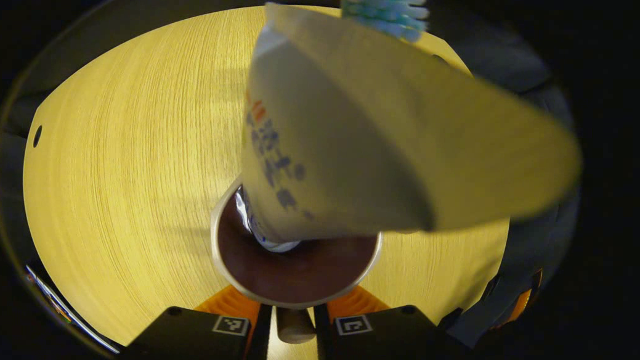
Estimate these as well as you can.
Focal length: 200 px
> How far away does pixel [167, 283] sit from the point where this was shot, in metres?
0.18 meters.
> How far away does pixel [183, 177] sit from the point where this was shot, in metres?
0.19 meters.
> How far away does pixel [202, 57] sit from the point where this was shot, in metres?
0.19 meters.
> How far away does pixel [167, 156] sit from the point where this was shot, in metres?
0.18 meters.
